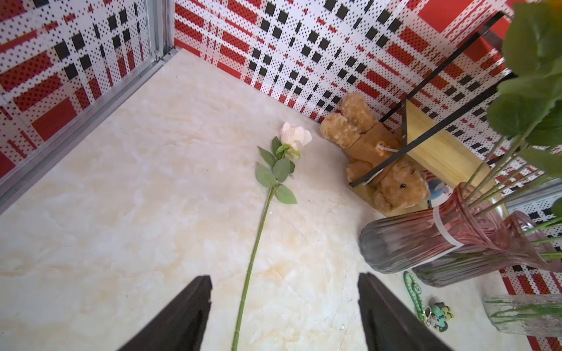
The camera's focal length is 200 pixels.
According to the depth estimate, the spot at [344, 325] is thirty-four centimetres from the camera.
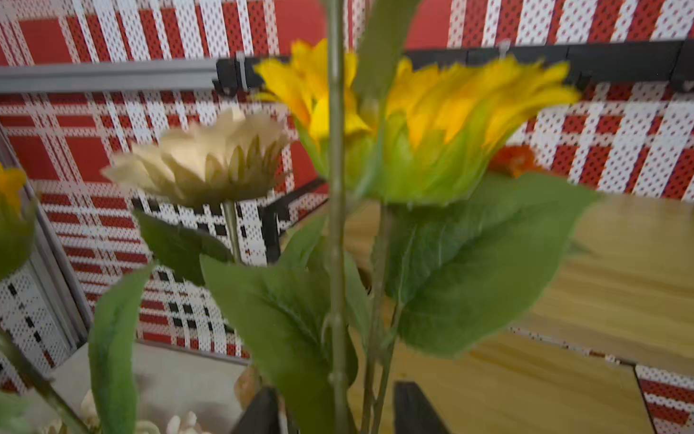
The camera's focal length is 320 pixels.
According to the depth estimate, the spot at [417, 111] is eight centimetres from the camera.
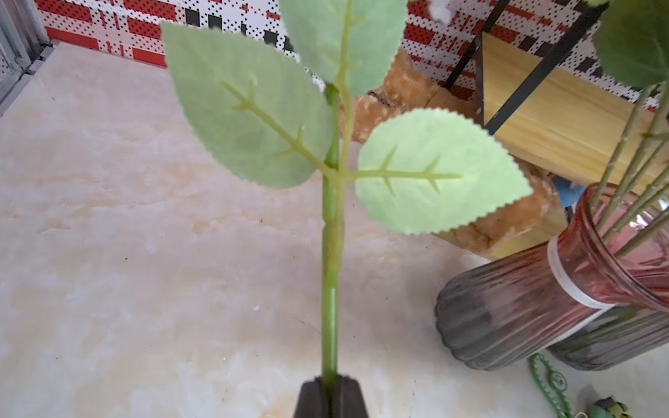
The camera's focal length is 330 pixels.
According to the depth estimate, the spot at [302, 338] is thirty-five centimetres from the camera.
